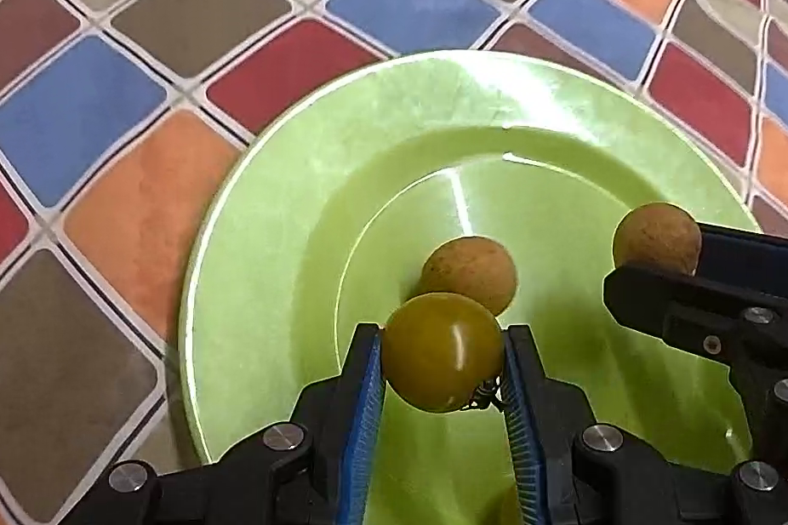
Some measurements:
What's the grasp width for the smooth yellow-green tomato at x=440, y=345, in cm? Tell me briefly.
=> About 2.7 centimetres.
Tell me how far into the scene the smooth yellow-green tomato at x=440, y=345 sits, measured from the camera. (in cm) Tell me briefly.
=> The camera is 10.6 centimetres from the smooth yellow-green tomato at x=440, y=345.
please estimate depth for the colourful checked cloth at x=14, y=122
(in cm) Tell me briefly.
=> Depth: 16.2 centimetres.
